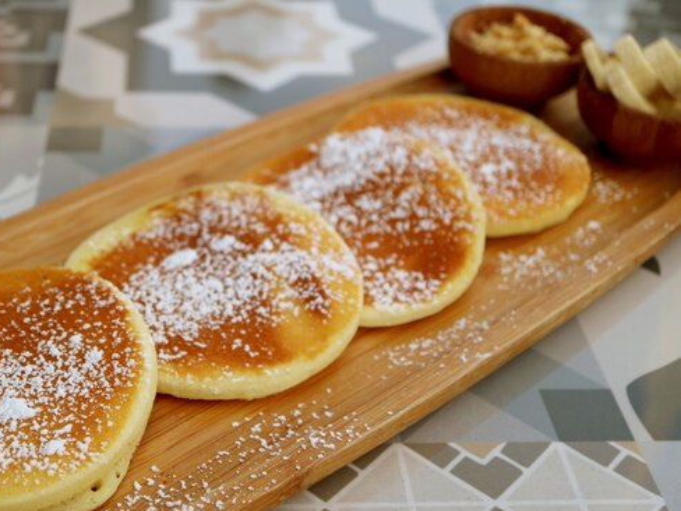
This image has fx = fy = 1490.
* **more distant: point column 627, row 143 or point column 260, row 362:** point column 627, row 143
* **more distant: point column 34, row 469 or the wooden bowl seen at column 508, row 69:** wooden bowl seen at column 508, row 69
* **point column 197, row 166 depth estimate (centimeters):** 62.3
